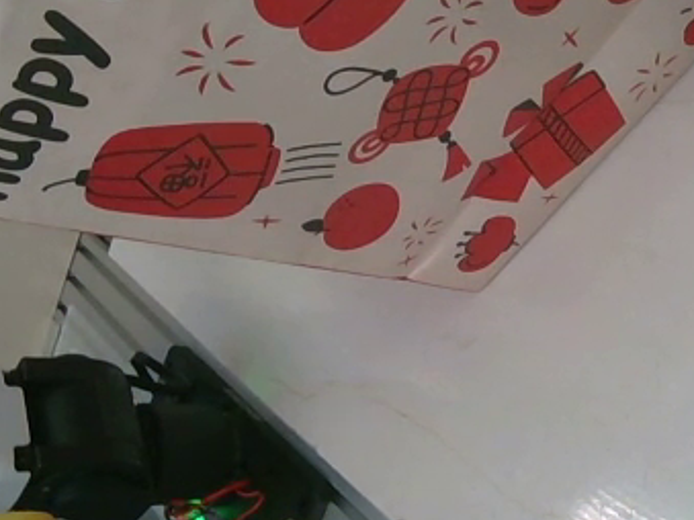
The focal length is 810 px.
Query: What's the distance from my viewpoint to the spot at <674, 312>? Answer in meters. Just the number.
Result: 0.327
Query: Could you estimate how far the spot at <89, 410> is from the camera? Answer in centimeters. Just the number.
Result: 45.5
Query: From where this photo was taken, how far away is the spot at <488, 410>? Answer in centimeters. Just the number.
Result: 39.5
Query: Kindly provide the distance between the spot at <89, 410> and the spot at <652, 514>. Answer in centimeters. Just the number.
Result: 29.8
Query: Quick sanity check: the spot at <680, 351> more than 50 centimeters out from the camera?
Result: no
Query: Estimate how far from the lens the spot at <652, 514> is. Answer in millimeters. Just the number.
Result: 321
